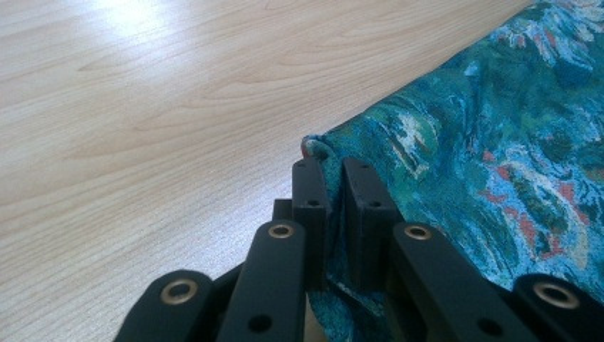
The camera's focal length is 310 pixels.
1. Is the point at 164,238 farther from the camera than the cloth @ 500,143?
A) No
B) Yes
A
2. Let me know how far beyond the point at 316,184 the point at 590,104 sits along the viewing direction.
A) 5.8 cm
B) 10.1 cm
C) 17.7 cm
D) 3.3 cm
B
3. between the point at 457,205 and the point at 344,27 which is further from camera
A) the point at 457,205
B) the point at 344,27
B
